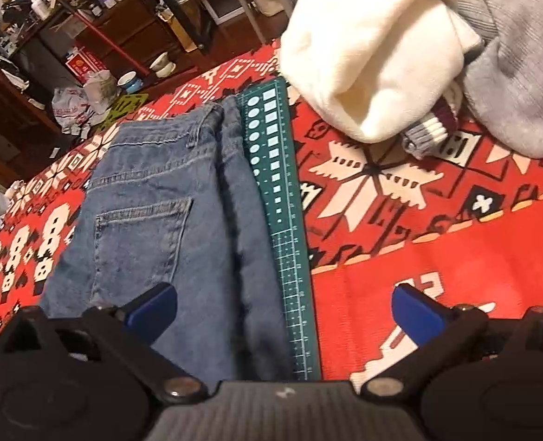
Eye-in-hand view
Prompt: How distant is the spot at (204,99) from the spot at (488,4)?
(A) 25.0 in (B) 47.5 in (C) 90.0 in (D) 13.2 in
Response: D

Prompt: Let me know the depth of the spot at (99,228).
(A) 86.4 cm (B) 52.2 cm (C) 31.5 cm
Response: C

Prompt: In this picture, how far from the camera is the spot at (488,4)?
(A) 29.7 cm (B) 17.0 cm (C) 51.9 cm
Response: B

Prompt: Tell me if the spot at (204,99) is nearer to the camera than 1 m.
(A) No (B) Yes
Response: B

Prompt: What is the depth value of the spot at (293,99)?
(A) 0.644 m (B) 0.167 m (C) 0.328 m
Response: C

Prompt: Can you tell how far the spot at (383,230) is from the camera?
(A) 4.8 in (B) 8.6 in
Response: B

